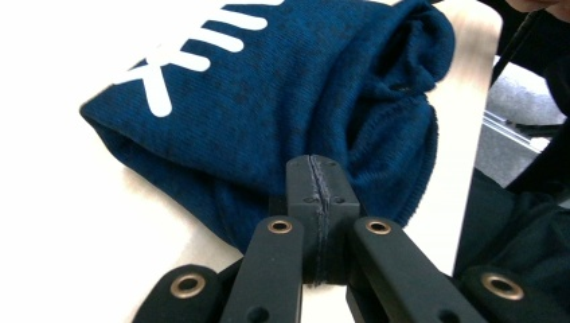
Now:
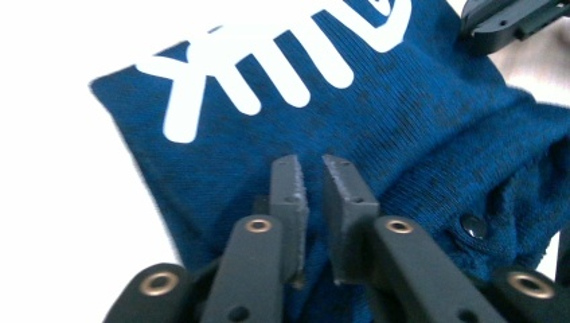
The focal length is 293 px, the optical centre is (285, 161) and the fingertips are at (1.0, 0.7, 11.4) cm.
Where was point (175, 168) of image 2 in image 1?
[173, 134]
